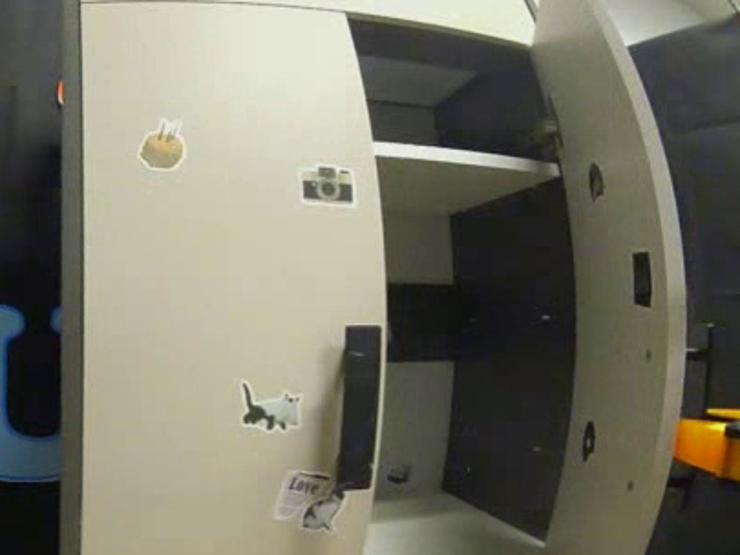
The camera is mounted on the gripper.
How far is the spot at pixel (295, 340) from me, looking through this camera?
Around 47.4 cm.

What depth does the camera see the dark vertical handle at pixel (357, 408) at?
Around 45.1 cm.

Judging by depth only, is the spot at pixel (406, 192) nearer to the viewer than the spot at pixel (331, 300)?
No.

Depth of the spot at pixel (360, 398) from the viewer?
Around 45.3 cm.

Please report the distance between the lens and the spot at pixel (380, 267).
Around 51.0 cm.

